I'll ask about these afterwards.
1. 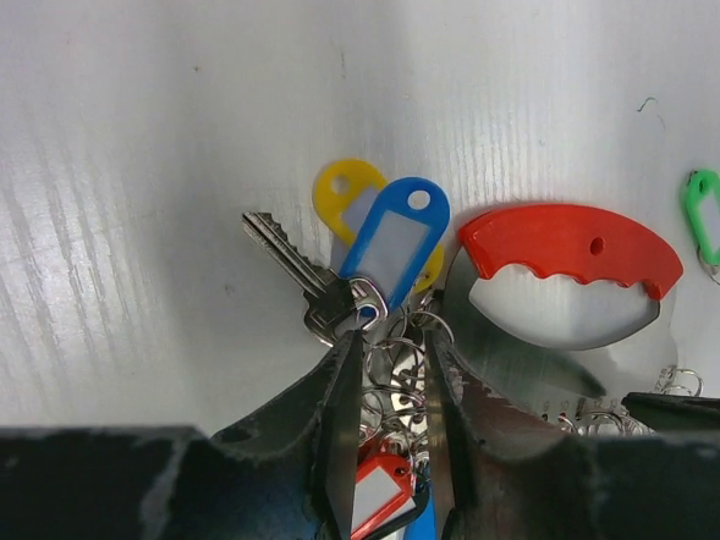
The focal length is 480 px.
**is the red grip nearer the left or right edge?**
Right.

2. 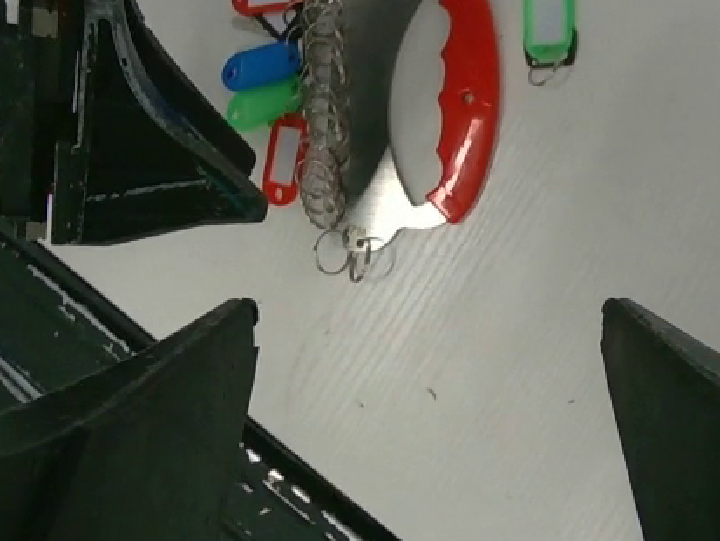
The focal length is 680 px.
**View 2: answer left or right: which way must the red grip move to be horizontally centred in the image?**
Left.

